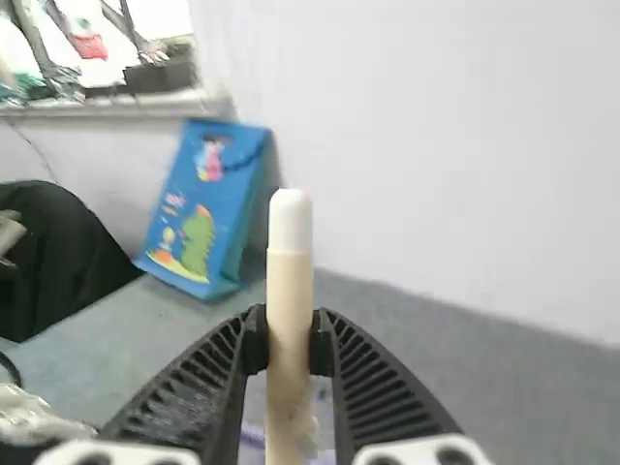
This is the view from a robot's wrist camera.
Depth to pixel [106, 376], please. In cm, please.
It's about 55.2 cm away.

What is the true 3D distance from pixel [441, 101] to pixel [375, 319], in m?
Just about 0.276 m.

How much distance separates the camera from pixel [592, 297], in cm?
Maybe 47.1 cm.

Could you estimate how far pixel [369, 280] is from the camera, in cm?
Roughly 64.7 cm from the viewpoint.

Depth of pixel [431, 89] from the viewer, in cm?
49.9 cm.

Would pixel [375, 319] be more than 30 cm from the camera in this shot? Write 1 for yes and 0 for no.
1

